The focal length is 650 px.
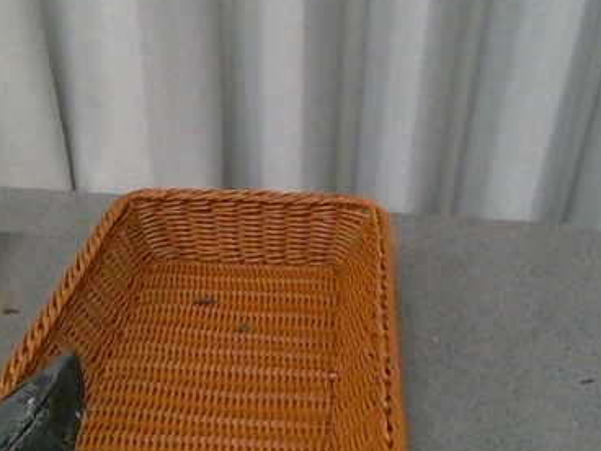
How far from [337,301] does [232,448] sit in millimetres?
176

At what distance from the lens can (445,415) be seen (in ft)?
1.526

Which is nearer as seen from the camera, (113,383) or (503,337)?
(113,383)

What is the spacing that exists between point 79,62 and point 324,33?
259 millimetres

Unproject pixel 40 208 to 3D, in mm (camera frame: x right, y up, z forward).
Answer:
(-290, 19, 715)

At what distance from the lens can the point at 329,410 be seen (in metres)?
0.446

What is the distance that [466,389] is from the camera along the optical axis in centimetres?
48.7

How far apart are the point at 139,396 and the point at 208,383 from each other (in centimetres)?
4.9

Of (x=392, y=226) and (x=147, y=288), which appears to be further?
(x=392, y=226)

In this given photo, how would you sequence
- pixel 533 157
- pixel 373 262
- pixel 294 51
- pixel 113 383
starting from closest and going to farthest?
1. pixel 113 383
2. pixel 373 262
3. pixel 294 51
4. pixel 533 157

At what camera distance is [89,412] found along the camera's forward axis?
441 millimetres

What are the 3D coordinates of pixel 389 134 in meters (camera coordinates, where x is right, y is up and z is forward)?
(0.094, 0.096, 0.695)

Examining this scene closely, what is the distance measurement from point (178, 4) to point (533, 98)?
14.14 inches

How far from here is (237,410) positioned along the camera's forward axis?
445 mm

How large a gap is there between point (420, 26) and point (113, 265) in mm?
361

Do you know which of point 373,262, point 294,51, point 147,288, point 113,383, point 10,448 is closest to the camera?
point 10,448

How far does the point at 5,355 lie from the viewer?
1.678 ft

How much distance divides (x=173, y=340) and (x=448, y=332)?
0.225 m

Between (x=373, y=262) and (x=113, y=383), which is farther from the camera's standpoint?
(x=373, y=262)

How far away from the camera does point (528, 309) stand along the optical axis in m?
0.576

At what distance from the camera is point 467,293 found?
1.956 ft

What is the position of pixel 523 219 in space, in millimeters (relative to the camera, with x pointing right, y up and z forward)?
(243, 6, 715)

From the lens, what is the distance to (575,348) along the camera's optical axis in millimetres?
531
